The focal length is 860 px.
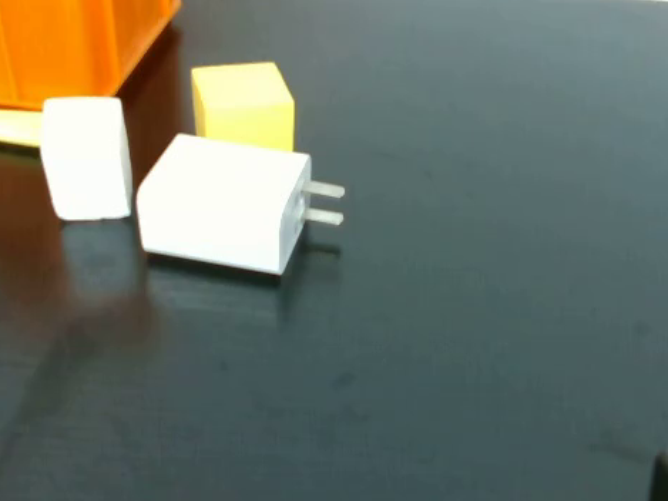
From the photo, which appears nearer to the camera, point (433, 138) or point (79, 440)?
point (79, 440)

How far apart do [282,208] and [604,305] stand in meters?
0.13

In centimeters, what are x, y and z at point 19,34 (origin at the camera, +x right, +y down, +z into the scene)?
(-13.4, -9.2, 38.2)

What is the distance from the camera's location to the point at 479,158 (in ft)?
1.32

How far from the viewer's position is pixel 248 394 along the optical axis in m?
0.28

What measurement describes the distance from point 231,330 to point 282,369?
2.6 cm

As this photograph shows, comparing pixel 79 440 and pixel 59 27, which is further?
pixel 59 27

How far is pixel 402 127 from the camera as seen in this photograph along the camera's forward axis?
1.388 ft

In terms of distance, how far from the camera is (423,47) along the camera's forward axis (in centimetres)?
49.6

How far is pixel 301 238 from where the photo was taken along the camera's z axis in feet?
1.14

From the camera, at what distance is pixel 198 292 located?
1.041 feet

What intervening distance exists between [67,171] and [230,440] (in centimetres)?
13.1

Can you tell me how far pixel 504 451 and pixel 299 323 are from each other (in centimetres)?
8.6

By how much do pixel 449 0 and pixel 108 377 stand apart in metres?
0.37

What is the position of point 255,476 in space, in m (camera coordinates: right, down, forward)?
(-0.023, 0.066, 0.253)

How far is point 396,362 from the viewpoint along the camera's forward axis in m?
0.29

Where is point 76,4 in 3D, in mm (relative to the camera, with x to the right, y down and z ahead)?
(-107, -102, 372)

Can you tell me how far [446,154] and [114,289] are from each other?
170 millimetres

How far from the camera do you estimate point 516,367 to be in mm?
294

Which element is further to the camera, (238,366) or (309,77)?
(309,77)

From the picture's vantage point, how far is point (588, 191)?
38.6 centimetres
